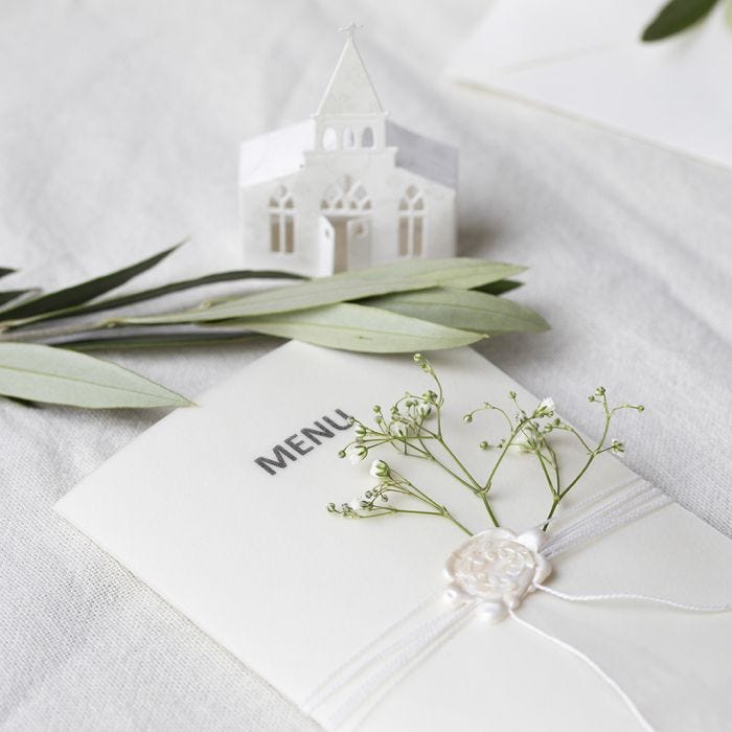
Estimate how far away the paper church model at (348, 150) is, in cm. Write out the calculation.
Edge pixels: (351, 26), (350, 270)
Actual size ~ 8.7 cm
Size in the image = sqrt((351 - 350)**2 + (270 - 26)**2) = 244 px
Focal length ~ 1850 px
Depth = focal length * actual size / size in the image = 1850 * 8.7 / 244 = 66.0 cm
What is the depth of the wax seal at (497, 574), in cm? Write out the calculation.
Edge pixels: (444, 572), (552, 572)
Actual size ~ 3.1 cm
Size in the image = 552 - 444 = 108 px
Depth = focal length * actual size / size in the image = 1850 * 3.1 / 108 = 53.1 cm
